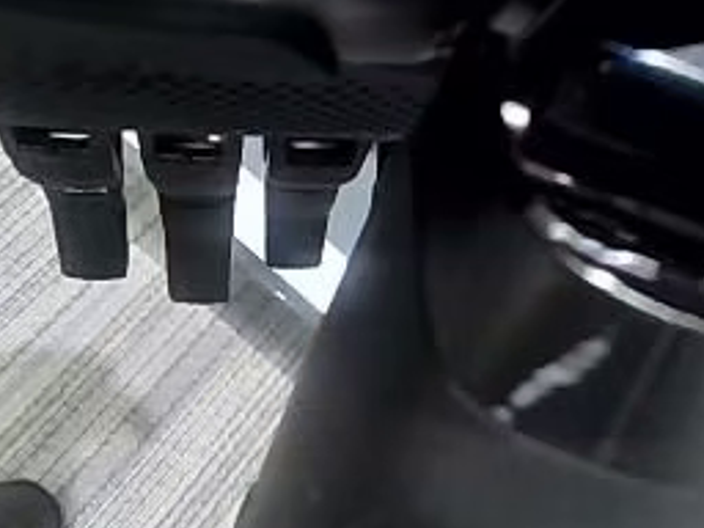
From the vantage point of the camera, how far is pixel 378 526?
0.064 m

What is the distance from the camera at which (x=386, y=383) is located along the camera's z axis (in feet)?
0.207

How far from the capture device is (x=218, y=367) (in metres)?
0.602

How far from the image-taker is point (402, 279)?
0.207 ft

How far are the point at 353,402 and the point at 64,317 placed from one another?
21.36 inches

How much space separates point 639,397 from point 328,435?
24 mm

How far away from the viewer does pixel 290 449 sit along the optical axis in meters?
0.073

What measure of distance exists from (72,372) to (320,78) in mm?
537

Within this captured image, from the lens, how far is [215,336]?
607 millimetres

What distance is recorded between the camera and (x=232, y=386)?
0.601 metres

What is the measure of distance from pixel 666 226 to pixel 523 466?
20 mm

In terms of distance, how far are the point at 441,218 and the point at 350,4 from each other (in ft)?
0.054

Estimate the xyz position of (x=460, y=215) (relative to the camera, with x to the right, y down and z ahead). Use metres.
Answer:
(0.008, -0.003, 0.062)

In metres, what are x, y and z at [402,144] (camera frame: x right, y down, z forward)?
(0.004, -0.010, 0.068)

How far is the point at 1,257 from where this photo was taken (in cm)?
56.4

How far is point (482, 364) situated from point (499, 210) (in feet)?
0.036

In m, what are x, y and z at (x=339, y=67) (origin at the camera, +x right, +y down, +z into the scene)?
(-0.001, -0.015, 0.065)

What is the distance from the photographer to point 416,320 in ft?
0.202
